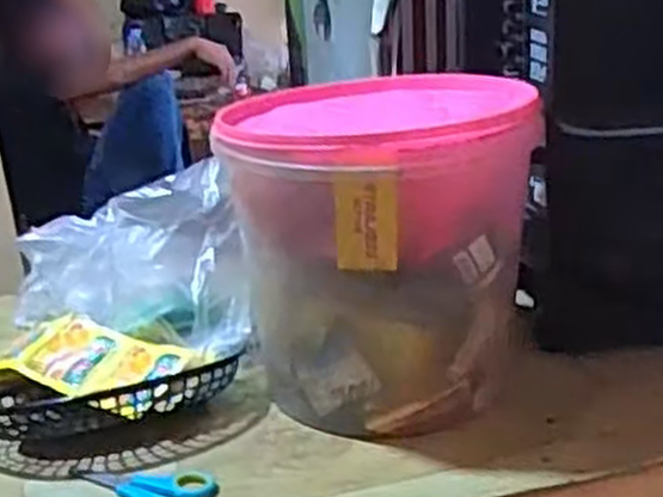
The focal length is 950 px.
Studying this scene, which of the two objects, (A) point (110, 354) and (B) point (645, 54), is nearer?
(B) point (645, 54)

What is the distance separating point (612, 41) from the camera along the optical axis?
758 millimetres

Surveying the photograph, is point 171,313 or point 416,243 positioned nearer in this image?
point 416,243

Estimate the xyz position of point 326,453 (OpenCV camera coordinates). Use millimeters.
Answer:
(-3, 158, 739)

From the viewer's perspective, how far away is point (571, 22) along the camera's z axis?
0.76 meters

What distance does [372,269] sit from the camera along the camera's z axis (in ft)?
2.27

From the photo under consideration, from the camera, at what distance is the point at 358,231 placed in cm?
67.8

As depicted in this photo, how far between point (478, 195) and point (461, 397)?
0.17 metres

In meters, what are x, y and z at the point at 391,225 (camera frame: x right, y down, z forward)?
(0.043, -0.017, 0.677)

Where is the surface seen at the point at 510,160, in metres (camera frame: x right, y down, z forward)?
(0.135, -0.066, 0.712)

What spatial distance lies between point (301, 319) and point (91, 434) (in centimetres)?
19.4

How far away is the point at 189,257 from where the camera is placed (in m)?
0.86

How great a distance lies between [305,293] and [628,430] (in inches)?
10.71

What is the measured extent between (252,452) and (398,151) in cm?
26.5

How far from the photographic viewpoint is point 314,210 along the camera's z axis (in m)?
0.70

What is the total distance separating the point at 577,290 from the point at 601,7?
243 millimetres

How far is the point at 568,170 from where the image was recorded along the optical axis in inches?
31.56

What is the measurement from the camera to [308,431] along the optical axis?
77.1 cm

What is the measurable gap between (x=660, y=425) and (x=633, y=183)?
202 mm

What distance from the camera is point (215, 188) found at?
2.824 feet

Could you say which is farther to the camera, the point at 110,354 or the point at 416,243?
the point at 110,354
